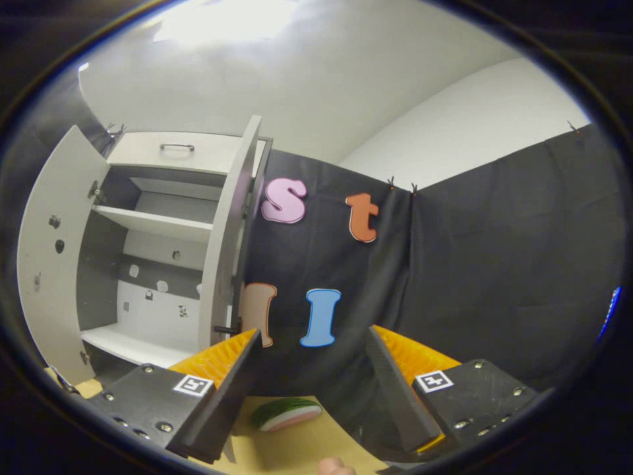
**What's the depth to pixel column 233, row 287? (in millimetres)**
~448 millimetres

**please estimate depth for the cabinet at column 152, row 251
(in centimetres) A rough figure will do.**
~63 centimetres

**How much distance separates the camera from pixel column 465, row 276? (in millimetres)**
~653 millimetres

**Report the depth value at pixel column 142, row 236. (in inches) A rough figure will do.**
~24 inches

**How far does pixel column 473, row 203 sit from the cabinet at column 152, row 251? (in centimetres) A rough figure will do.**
~128 centimetres

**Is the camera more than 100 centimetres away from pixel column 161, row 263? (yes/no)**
no

